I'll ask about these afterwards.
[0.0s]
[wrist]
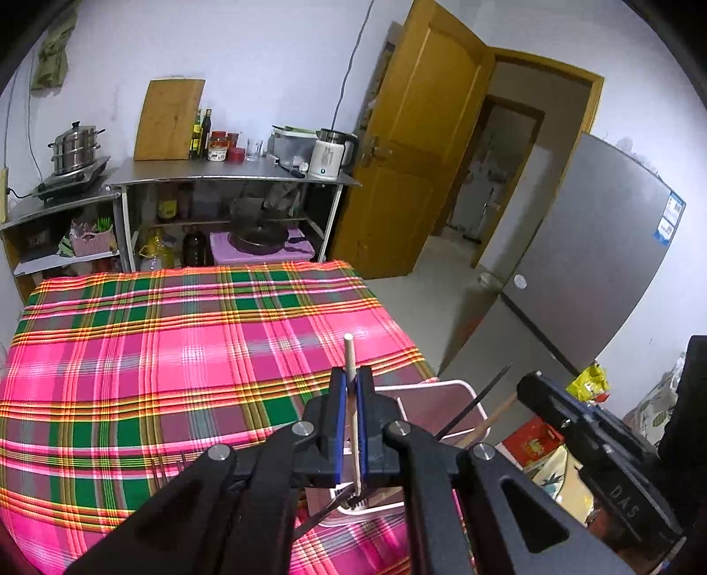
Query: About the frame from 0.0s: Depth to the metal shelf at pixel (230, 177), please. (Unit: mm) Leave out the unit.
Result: 927
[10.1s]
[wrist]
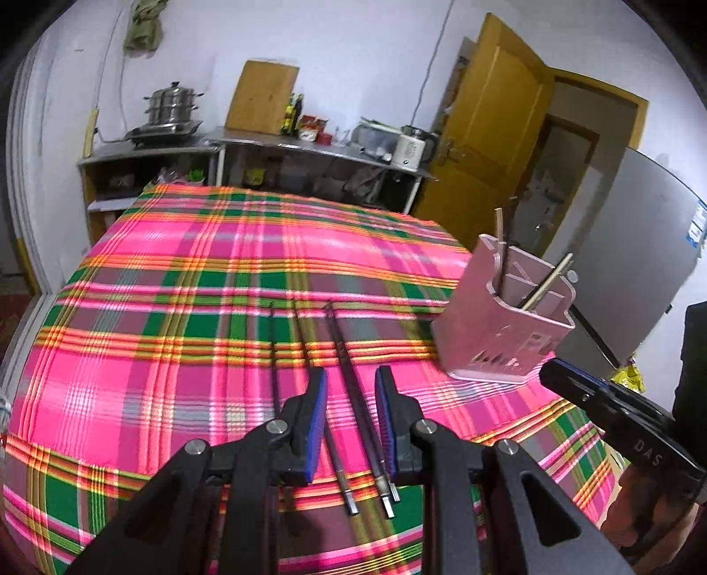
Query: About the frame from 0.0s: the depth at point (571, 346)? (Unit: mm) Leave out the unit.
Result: 738
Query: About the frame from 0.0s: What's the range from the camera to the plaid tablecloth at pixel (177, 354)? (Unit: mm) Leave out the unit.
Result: 315
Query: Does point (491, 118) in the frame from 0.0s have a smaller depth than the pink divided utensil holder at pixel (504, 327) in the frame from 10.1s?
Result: nope
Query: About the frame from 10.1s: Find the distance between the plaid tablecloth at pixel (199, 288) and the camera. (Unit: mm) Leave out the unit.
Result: 281
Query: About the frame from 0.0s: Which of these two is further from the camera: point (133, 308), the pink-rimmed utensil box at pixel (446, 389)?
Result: point (133, 308)
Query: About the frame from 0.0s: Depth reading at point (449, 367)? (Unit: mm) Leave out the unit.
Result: 1259
